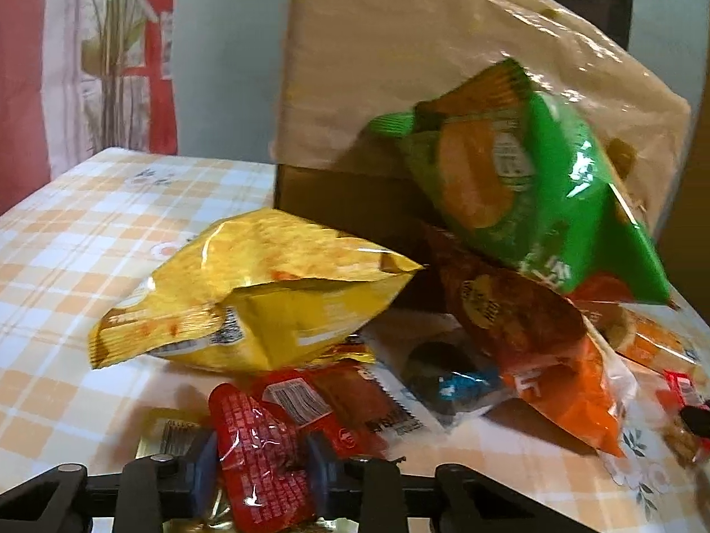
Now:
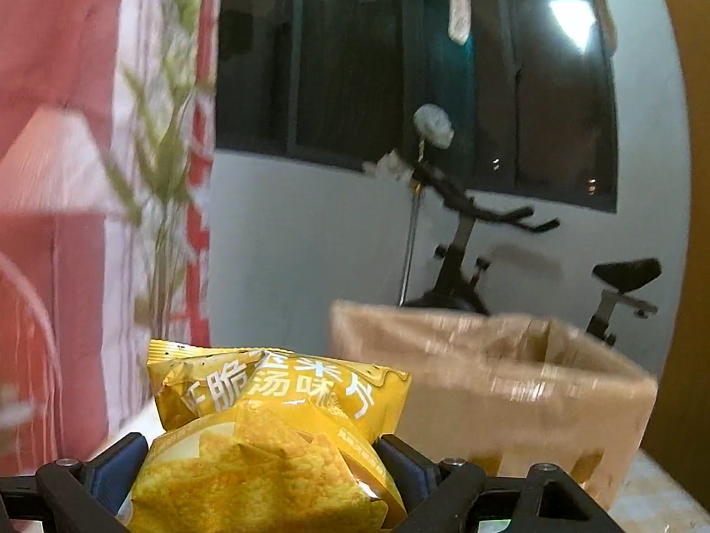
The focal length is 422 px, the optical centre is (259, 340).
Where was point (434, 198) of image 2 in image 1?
hidden
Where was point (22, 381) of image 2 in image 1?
out of view
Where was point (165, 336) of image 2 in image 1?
[119, 92]
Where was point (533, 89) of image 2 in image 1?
out of view
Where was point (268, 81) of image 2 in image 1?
out of view
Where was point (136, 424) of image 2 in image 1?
[80, 167]
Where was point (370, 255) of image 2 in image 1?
hidden
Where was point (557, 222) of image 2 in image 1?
hidden
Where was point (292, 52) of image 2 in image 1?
out of view
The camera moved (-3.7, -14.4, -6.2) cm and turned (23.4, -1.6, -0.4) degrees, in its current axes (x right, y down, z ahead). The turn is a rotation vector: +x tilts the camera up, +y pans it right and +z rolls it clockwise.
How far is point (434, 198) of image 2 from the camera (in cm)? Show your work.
In image 1: hidden, so can't triangulate
Depth by eye ≈ 168.0 cm
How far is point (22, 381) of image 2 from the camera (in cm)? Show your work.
In image 1: out of view, so can't triangulate
Depth by eye ≈ 40.5 cm
